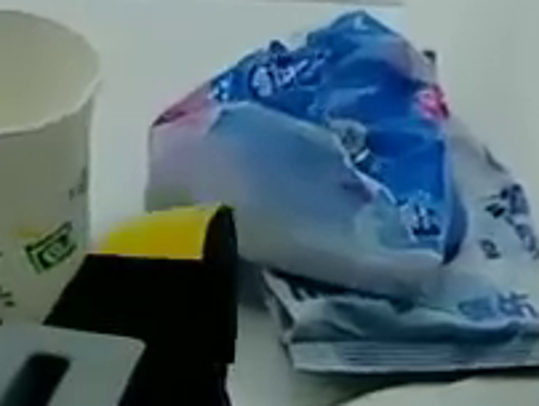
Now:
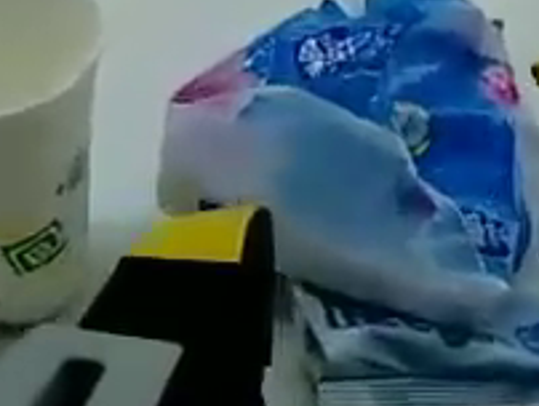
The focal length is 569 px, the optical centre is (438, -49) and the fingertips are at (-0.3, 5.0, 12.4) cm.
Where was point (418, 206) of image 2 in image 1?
[359, 197]
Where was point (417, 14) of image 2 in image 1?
[350, 45]
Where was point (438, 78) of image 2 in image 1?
[374, 99]
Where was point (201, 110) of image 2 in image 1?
[178, 128]
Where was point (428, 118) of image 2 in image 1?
[366, 132]
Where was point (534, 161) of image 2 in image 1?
[467, 167]
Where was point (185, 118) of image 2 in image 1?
[165, 136]
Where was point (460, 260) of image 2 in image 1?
[397, 240]
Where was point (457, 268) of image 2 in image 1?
[396, 247]
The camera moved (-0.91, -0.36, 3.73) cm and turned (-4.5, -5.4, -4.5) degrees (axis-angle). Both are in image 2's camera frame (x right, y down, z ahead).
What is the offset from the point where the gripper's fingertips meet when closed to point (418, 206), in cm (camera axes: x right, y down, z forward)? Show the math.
Match in image 1: (359, 197)
Lens distortion: large, but it has little effect on this depth
Without the rotation = (359, 197) rotated by (4.5, 5.4, 4.5) degrees = (398, 139)
Parallax in y = 139 - 206 = -67 px
Pixels from centre = 139 - (-49) = 188 px
Depth = (focal length * move down - pixels from centre * move ahead) / parallax = (569 * (-0.36) - 188 * 3.73) / (-67) = (-204.84 - 701.24) / (-67) = -906.08 / (-67) = 13.5 cm
Right of the camera ≈ -0.5 cm
Down from the camera ≈ 6.5 cm
From the fingertips = (right, down, depth) - fingertips = (-0.5, 6.5, 13.5) - (-0.3, 5.0, 12.4) = (-0.2, 1.5, 1.1) cm
Is that point where the fingertips would close? maybe
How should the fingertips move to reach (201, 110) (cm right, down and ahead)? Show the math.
Match in image 1: (178, 128)
Lens distortion: too large to triangulate
Estimated depth ≈ 13.0 cm
Right of the camera ≈ -5.9 cm
Down from the camera ≈ 4.0 cm
From the fingertips = (right, down, depth) - fingertips = (-5.9, 4.0, 13.0) - (-0.3, 5.0, 12.4) = (-5.6, -1.0, 0.6) cm
Is that point where the fingertips would close? no
